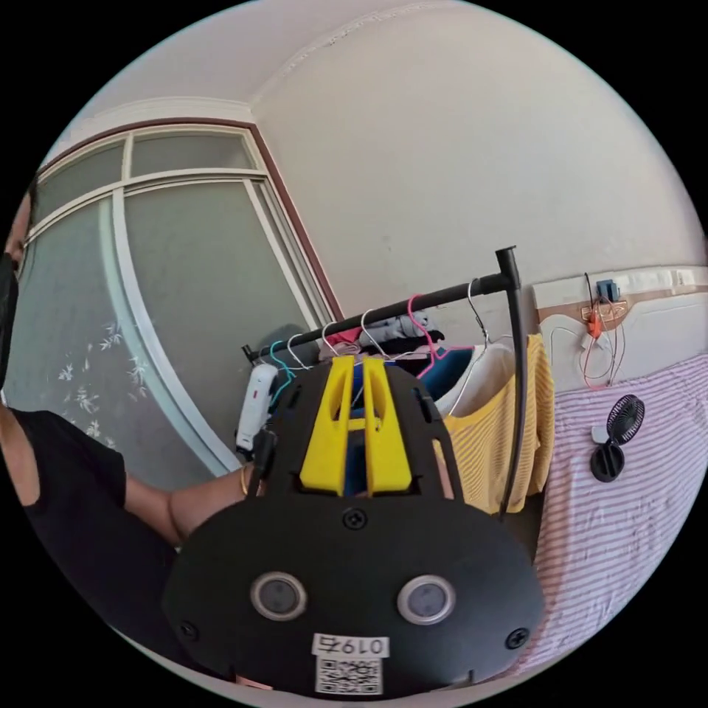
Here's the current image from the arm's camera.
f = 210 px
Point (x=223, y=321) appears at a camera distance of 93.9 centimeters.
Point (x=355, y=304) lies at roughly 144.7 centimeters from the camera.
When point (x=349, y=212) and point (x=507, y=279) are compared by camera distance, the farther is point (x=349, y=212).
From the lens, point (x=520, y=361) is about 29.5 centimeters away.
The distance between the lens and point (x=357, y=240) is 119.6 centimeters.
